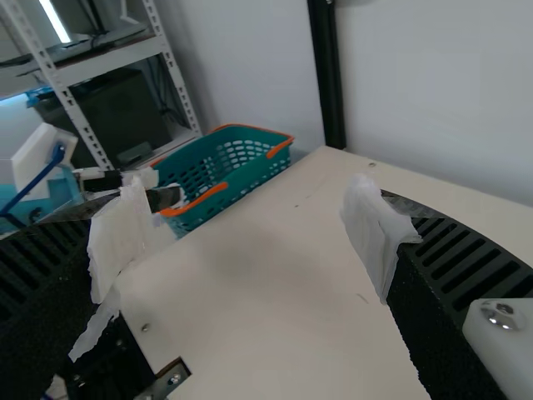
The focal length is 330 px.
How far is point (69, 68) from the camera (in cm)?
101.8
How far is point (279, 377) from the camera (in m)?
0.420
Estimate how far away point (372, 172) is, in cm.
71.1
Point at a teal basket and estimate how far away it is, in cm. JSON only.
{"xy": [225, 164], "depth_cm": 98.5}
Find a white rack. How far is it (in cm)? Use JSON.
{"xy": [63, 77], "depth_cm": 101.8}
